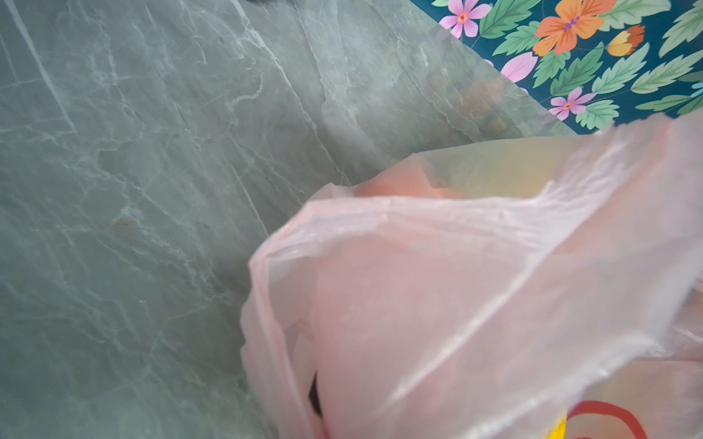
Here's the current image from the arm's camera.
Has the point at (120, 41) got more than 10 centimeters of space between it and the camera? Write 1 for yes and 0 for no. 1
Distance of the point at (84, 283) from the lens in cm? 11.7
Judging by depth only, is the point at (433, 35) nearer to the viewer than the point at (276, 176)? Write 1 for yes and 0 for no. 0
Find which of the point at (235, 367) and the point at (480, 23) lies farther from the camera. point at (480, 23)
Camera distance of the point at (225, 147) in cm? 16.2
